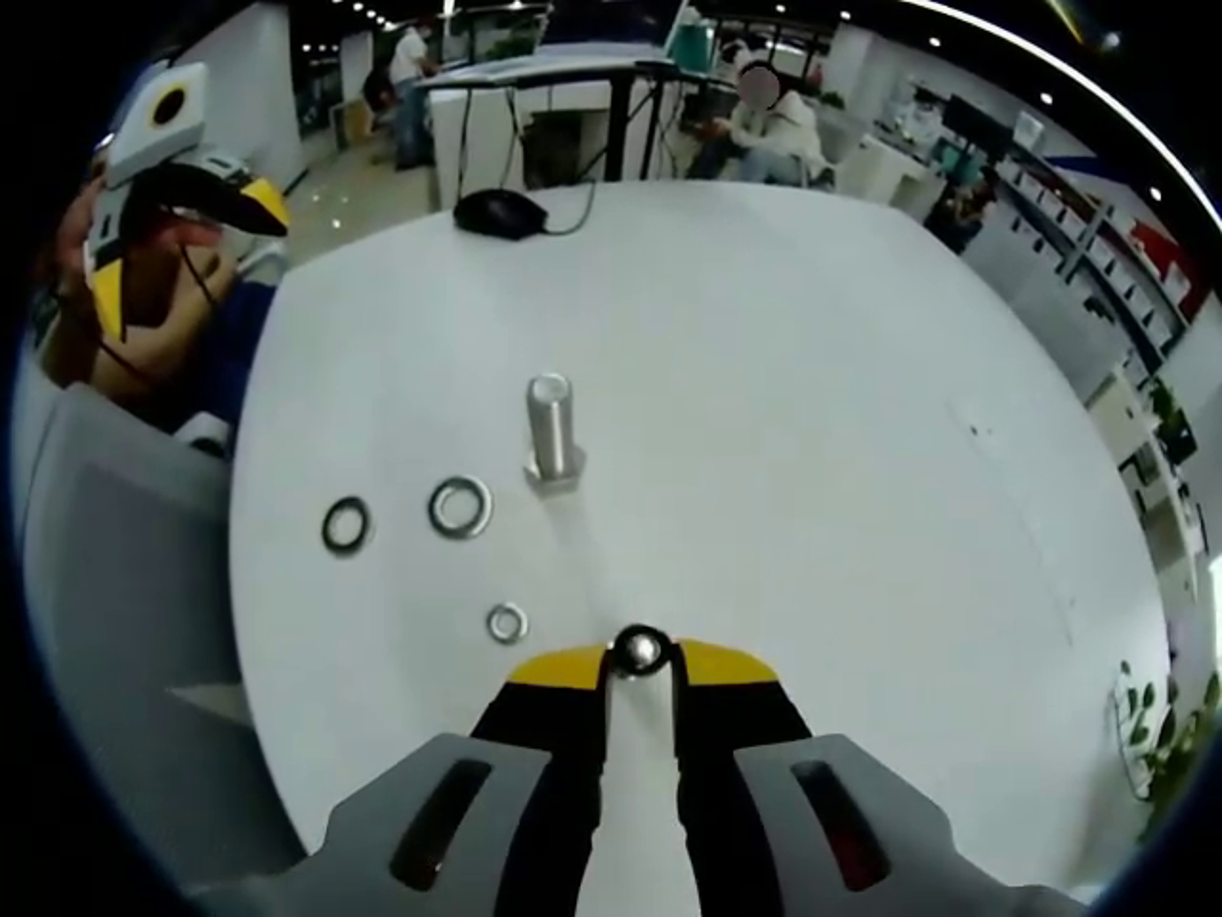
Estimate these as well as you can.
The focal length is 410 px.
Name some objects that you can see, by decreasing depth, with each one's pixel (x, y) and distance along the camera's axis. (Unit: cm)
- black computer mouse: [508, 214], 32.9 cm
- metal washer ring: [457, 484], 20.6 cm
- silver metal bolt: [554, 463], 19.4 cm
- metal washer ring: [506, 623], 17.3 cm
- silver metal bolt: [644, 650], 12.1 cm

